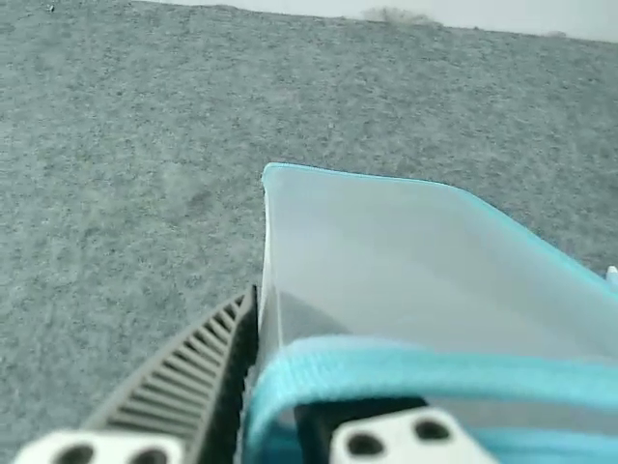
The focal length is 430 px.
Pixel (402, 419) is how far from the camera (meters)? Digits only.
0.075
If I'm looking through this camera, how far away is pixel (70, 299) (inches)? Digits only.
9.2
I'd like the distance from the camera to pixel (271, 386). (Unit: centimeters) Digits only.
9.3
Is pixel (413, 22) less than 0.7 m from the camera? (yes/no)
yes
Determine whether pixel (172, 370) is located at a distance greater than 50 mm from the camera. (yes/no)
yes
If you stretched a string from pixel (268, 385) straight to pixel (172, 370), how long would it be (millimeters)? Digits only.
21
